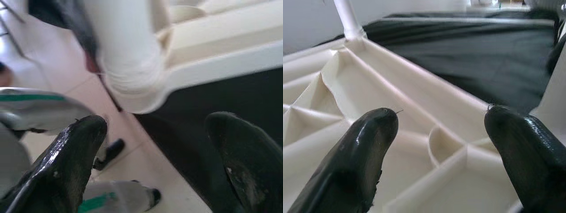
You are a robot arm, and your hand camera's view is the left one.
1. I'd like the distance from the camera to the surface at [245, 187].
about 7.1 centimeters
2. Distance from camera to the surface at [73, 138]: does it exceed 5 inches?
nope
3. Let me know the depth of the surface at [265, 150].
about 6.5 centimeters
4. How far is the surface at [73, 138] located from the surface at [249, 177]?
about 7.1 centimeters
